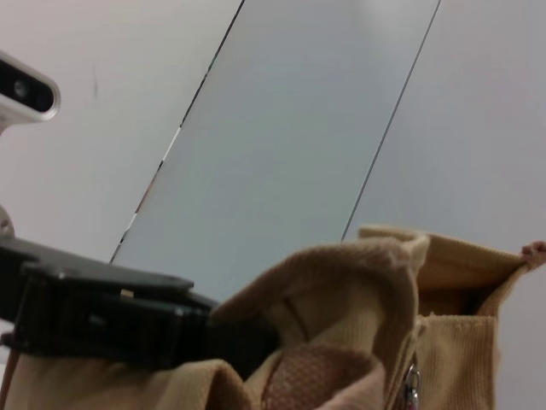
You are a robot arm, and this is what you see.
distance from camera to the spot at pixel x=145, y=230	840 millimeters
farther target (the spot at pixel x=214, y=136, the spot at pixel x=295, y=168)	The spot at pixel x=214, y=136
foreground pick, the spot at pixel x=212, y=117 vs the spot at pixel x=13, y=168	The spot at pixel x=13, y=168
the spot at pixel x=421, y=68 camera depth	675 millimeters
the spot at pixel x=482, y=54 depth (from camera)	639 millimeters
the spot at pixel x=214, y=136 to the spot at pixel x=482, y=54 straight line	407 millimeters
